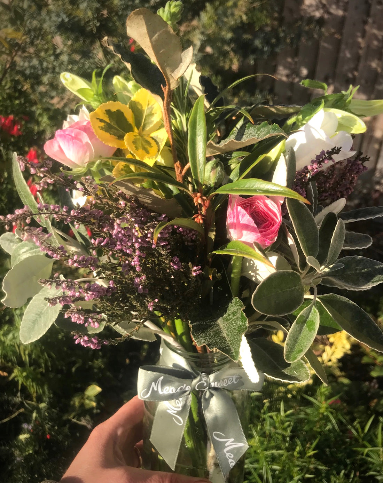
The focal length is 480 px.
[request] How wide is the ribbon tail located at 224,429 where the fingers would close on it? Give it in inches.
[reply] Roughly 1.1 in.
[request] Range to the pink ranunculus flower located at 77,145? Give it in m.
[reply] Looks like 0.307 m.
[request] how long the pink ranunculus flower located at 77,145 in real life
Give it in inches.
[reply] I make the pink ranunculus flower located at 77,145 about 1.8 in.
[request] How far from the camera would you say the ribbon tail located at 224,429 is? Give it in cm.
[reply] The camera is 39.9 cm from the ribbon tail located at 224,429.
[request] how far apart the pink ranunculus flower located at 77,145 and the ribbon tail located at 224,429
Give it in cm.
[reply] Somewhere around 25.7 cm.
